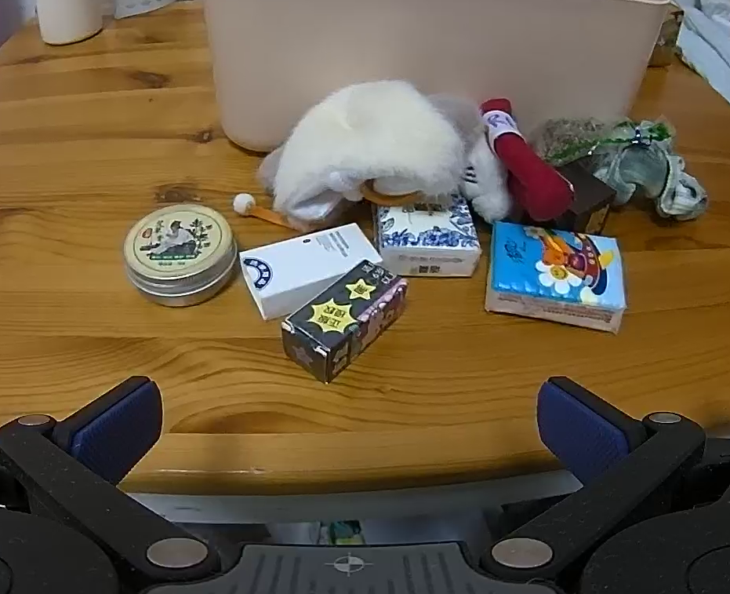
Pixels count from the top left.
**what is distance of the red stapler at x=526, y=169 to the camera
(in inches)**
It's 10.0 inches away.

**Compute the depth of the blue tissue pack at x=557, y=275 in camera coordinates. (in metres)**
Roughly 0.261 metres.

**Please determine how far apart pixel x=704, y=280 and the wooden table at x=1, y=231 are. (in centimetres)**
40.8 centimetres or so.

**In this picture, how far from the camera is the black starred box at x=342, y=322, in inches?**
The depth is 9.2 inches.

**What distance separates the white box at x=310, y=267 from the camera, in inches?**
It's 10.4 inches away.

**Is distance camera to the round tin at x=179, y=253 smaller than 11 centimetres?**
No.

